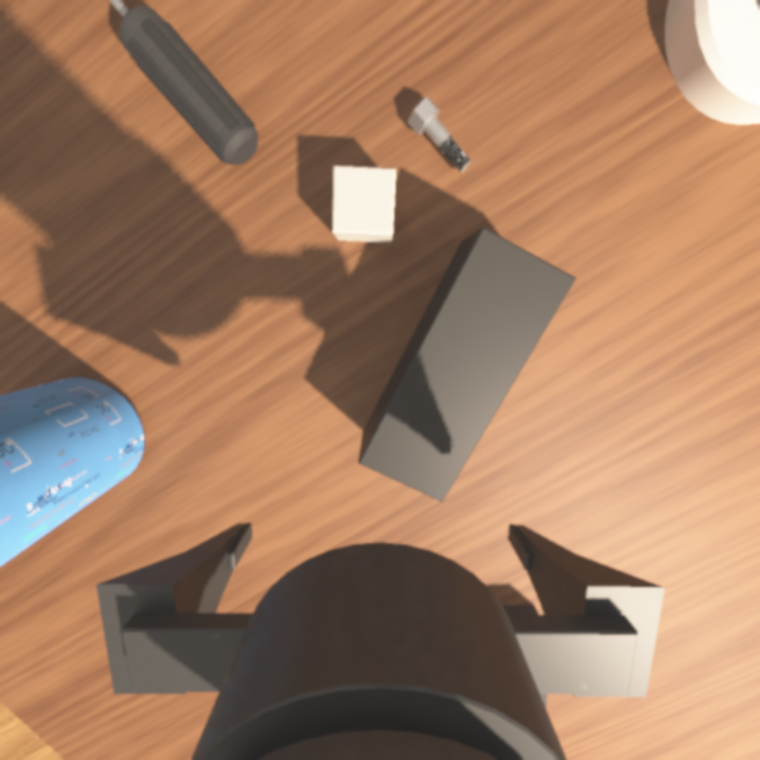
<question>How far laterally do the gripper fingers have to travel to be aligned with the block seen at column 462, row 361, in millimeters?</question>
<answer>Right by 36 mm.</answer>
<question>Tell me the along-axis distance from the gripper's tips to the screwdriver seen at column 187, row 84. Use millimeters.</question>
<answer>46 mm.</answer>
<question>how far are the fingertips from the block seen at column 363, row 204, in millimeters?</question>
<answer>139 mm.</answer>
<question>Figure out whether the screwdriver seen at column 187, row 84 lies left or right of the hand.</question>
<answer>Left.</answer>
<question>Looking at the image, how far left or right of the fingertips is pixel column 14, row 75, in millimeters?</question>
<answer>Left by 175 mm.</answer>
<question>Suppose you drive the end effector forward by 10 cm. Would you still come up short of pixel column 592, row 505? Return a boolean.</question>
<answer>False</answer>
